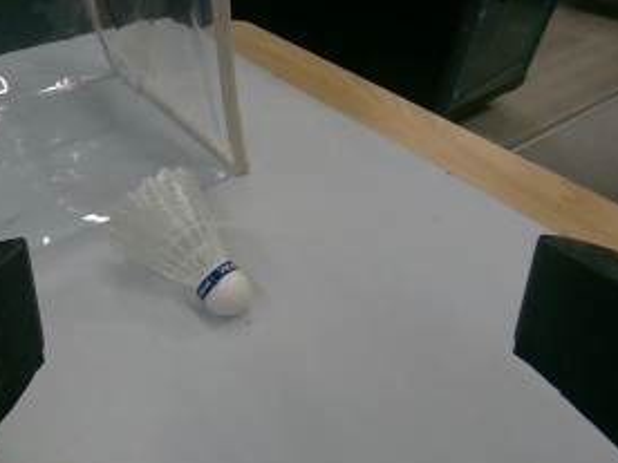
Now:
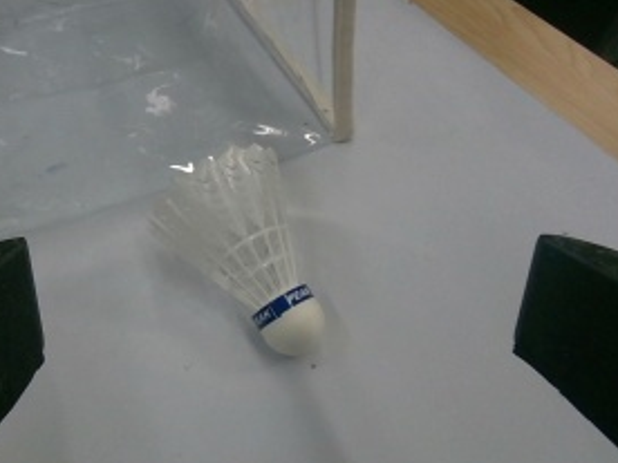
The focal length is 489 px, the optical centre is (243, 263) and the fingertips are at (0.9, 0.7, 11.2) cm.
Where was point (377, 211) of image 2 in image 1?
[276, 216]
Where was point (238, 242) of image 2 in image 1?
[179, 234]
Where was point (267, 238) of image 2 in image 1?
[199, 230]
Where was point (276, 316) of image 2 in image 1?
[214, 284]
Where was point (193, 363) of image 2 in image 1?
[156, 336]
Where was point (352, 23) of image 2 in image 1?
[235, 87]
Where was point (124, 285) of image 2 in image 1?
[88, 292]
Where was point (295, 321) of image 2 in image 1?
[228, 287]
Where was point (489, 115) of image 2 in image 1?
[346, 146]
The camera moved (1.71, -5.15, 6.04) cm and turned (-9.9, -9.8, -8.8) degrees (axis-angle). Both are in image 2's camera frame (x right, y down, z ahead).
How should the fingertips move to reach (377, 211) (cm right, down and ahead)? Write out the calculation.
In image 1: (276, 216)
Lens distortion: small
With the camera's turn undone = (276, 216) rotated by (9.9, 9.8, 8.8) degrees = (378, 139)
Parallax in y = 139 - 211 = -72 px
Pixels from centre = 139 - 263 = -124 px
Depth = (focal length * move down - pixels from centre * move ahead) / parallax = (489 * (-5.15) - (-124) * 6.04) / (-72) = (-2518.35 - (-748.96)) / (-72) = -1769.39 / (-72) = 24.6 cm
Right of the camera = (x - centre x) * depth / focal length = (377 - 243) * 24.6 / 489 = 6.7 cm
Down from the camera = (y - centre y) * depth / focal length = (211 - 263) * 24.6 / 489 = -2.6 cm
From the fingertips = (right, down, depth) - fingertips = (6.7, -2.6, 24.6) - (0.9, 0.7, 11.2) = (5.8, -3.3, 13.4) cm
Would the fingertips close on that exact spot? no
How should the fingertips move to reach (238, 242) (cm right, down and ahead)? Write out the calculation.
In image 1: (179, 234)
Lens distortion: small
With the camera's turn undone = (179, 234) rotated by (9.9, 9.8, 8.8) degrees = (274, 145)
Parallax in y = 145 - 242 = -97 px
Pixels from centre = 145 - 263 = -118 px
Depth = (focal length * move down - pixels from centre * move ahead) / parallax = (489 * (-5.15) - (-118) * 6.04) / (-97) = (-2518.35 - (-712.72)) / (-97) = -1805.63 / (-97) = 18.6 cm
Right of the camera = (x - centre x) * depth / focal length = (238 - 243) * 18.6 / 489 = -0.2 cm
Down from the camera = (y - centre y) * depth / focal length = (242 - 263) * 18.6 / 489 = -0.8 cm
From the fingertips = (right, down, depth) - fingertips = (-0.2, -0.8, 18.6) - (0.9, 0.7, 11.2) = (-1.1, -1.5, 7.4) cm
Would the fingertips close on that exact spot? no
